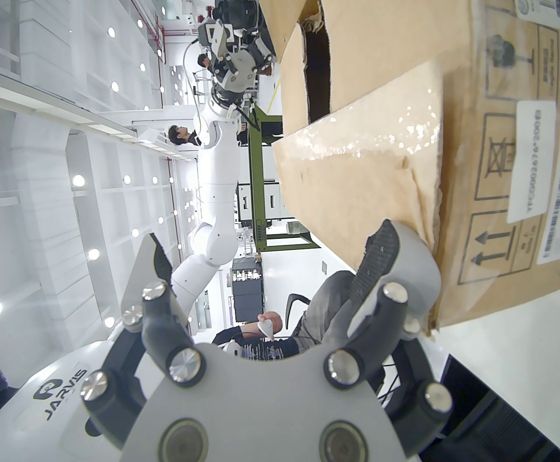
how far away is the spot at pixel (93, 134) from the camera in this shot approximately 4.40 metres
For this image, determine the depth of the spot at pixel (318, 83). approximately 0.20 metres
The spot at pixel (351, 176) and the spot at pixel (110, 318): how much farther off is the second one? approximately 4.57 metres
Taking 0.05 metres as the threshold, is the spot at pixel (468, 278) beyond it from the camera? yes
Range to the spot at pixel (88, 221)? approximately 4.35 metres
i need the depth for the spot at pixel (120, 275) approximately 5.12 metres
